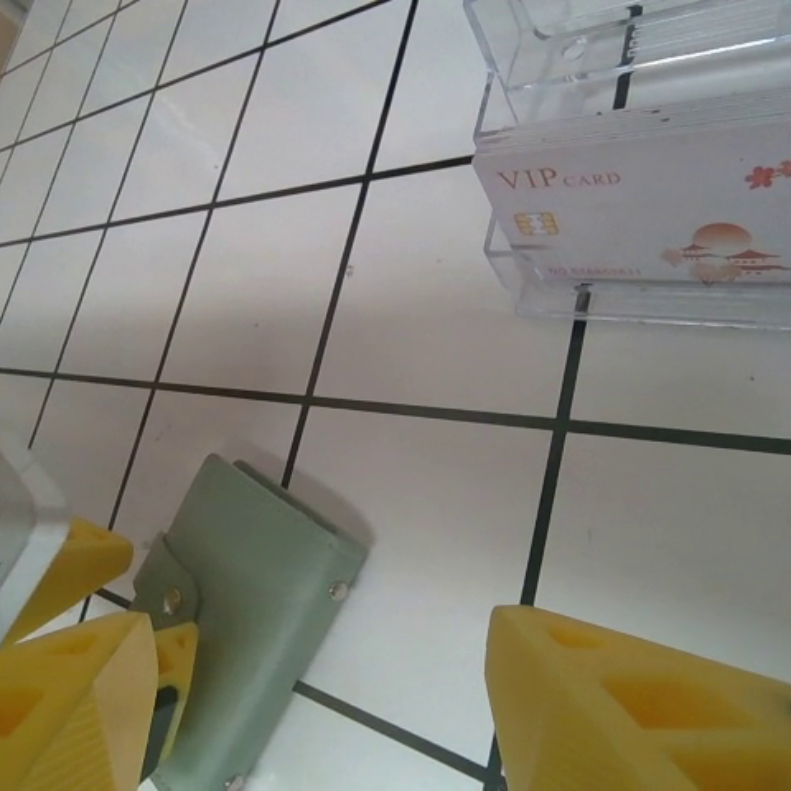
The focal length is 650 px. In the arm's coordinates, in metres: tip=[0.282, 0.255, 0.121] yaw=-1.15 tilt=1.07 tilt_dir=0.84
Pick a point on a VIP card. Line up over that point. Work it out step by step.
VIP card: pixel (655, 206)
Where the gripper would land: (568, 677)
Error right in the image ≈ 0.054 m
Error up in the image ≈ 0.104 m
Image right, in the arm's axes = (cos(yaw), sin(yaw)) = (cos(-1.15), sin(-1.15)) = (0.408, -0.913)
Image up, in the arm's axes = (-sin(yaw), cos(yaw)) = (0.913, 0.408)
Move = error right × image right + error up × image up = 0.054 × (0.408, -0.913) + 0.104 × (0.913, 0.408) = (0.117, -0.007) m
Goal = tip + move = (0.282, 0.255) + (0.117, -0.007) = (0.399, 0.248) m
Length of the move = √(0.117² + (-0.007)²) = 0.117 m
Lined up already (within 0.02 m)? 0.117 ≥ 0.02, so no
